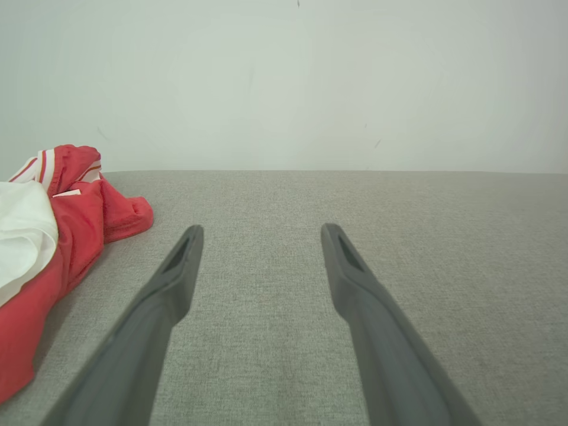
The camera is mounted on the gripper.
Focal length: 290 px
What is the depth value of the spot at pixel 145,136 (cm)? A rough figure will do. Return JSON.
Answer:
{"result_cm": 60}
How far back from the lens is the spot at pixel 539,262 (cm)? A rough figure will do. Return JSON.
Answer:
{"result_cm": 29}
Tell me the distance between the camera and the spot at pixel 338,157. (Unit: cm) A rough figure will do. Return JSON.
Answer:
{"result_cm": 66}
Measure the spot at pixel 145,136 to the spot at pixel 338,157, straight line. (Unit: cm) A rough figure will do. Return JSON.
Answer:
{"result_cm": 42}
Find the distance between the spot at pixel 277,118 and the camera. (Unit: cm) A rough figure will do. Return JSON.
Answer:
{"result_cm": 61}
What's the depth of the spot at pixel 540,240 in this frame (cm)? A rough figure will do. Return JSON.
Answer:
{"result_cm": 32}
